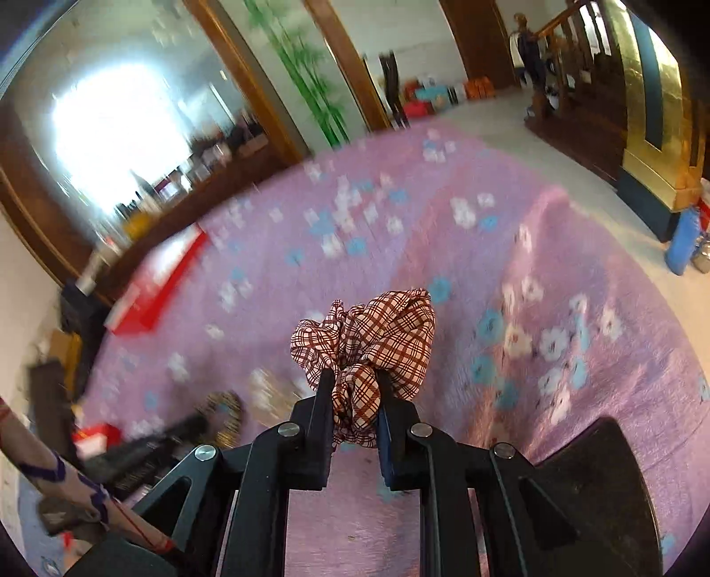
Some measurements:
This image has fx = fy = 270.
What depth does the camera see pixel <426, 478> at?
0.060 meters
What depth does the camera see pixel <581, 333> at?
0.129 meters
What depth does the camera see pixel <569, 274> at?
0.159 meters
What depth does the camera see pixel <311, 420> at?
0.083 meters
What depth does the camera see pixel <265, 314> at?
0.274 meters
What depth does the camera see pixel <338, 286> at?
0.255 meters
